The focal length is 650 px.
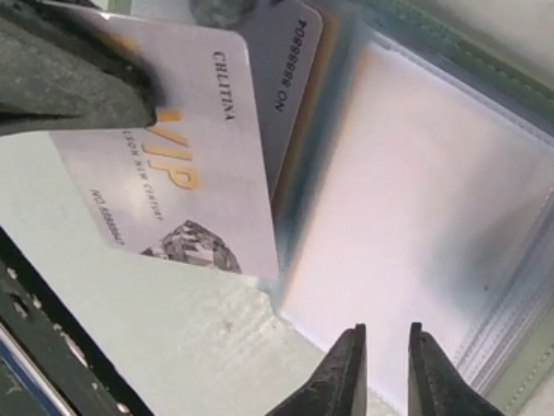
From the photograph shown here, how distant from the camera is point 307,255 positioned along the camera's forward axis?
181 millimetres

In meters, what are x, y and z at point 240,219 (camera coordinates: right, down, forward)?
(-0.009, 0.003, 0.174)

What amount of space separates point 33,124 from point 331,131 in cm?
6.6

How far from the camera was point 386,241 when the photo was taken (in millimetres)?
161

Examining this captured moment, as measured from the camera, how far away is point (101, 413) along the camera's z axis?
1.068ft

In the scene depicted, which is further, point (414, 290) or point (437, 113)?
point (414, 290)

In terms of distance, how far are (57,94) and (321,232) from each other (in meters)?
0.070

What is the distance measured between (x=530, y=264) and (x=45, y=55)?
108mm

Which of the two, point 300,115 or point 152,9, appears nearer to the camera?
point 300,115

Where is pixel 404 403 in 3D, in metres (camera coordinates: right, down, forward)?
(0.036, 0.055, 0.178)

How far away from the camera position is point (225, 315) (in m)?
0.238

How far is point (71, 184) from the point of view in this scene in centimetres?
26.8

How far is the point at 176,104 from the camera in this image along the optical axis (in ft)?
0.489

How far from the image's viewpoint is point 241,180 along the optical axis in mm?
162

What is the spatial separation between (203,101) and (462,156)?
57 millimetres

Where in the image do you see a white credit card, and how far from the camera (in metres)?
[170,162], 0.165 metres

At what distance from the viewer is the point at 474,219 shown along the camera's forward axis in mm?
142

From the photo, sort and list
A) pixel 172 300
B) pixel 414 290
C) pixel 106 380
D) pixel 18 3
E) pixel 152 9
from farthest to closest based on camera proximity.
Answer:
pixel 106 380 → pixel 172 300 → pixel 152 9 → pixel 414 290 → pixel 18 3
